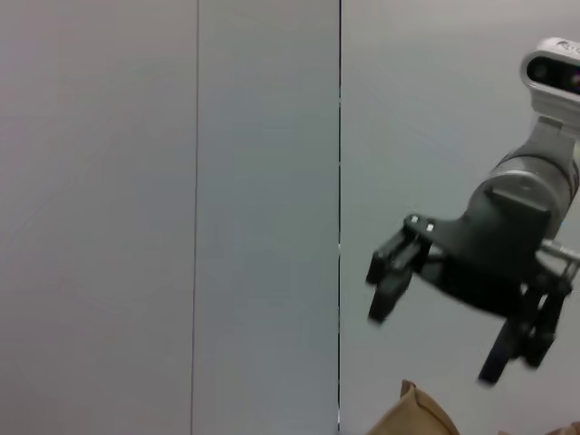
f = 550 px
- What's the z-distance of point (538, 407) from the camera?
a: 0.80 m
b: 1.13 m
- a
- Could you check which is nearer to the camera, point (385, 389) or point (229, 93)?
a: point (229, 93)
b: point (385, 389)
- a
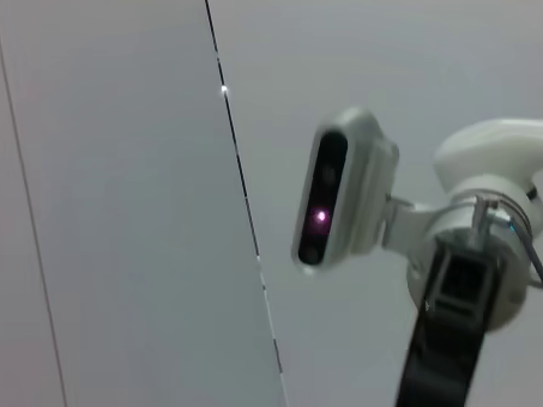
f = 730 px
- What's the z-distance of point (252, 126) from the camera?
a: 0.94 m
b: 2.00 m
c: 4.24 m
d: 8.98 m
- a
